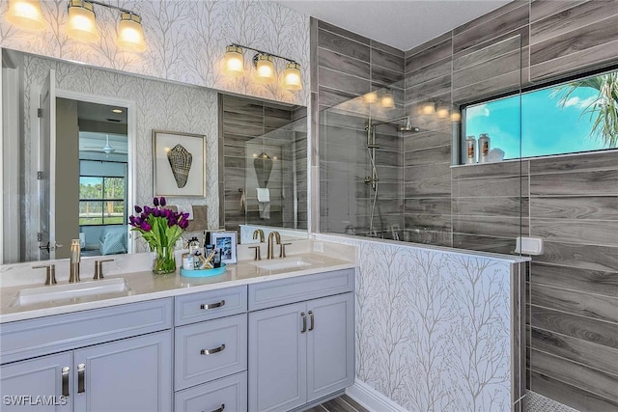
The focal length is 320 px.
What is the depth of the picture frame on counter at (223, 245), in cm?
211.7
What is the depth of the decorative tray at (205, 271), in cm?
179.8
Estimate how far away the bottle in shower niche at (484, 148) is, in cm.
182.1
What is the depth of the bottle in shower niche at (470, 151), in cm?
190.1
